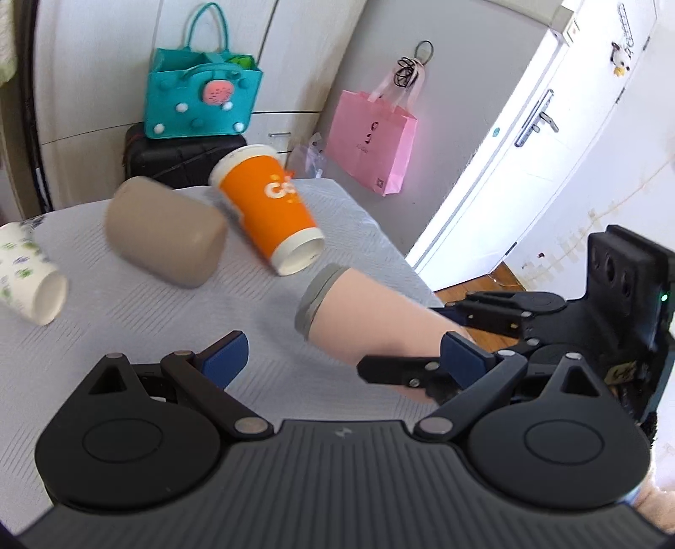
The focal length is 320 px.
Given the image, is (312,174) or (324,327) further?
(312,174)

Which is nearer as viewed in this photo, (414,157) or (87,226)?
(87,226)

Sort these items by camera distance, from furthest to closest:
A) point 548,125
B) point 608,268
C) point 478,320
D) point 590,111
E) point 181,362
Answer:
point 590,111 > point 548,125 > point 478,320 > point 608,268 > point 181,362

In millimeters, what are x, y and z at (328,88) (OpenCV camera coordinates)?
(-47, -675, 1113)

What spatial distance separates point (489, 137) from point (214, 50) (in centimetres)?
80.9

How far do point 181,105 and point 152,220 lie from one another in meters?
0.567

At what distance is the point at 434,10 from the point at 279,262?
93.6 centimetres

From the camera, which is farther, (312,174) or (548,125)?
(312,174)

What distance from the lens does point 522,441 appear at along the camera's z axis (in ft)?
0.157

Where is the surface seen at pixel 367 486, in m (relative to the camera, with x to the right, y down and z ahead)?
(0.005, 0.038, 0.043)

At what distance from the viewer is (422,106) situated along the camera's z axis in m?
0.842

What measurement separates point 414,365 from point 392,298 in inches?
2.04

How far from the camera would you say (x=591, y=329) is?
0.525 ft

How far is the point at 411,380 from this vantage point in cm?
17.0

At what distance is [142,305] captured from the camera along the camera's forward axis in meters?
0.241

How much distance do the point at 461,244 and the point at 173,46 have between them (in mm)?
1209

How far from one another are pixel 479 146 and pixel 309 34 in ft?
2.203

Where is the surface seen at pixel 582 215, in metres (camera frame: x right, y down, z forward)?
(1.261, -0.227, 1.272)

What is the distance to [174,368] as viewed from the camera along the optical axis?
0.082 metres

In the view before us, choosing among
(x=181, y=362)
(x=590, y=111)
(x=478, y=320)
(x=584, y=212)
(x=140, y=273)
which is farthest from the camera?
(x=584, y=212)

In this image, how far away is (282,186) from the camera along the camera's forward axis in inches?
12.59

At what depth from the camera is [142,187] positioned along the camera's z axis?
0.237m

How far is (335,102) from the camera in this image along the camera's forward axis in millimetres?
1117
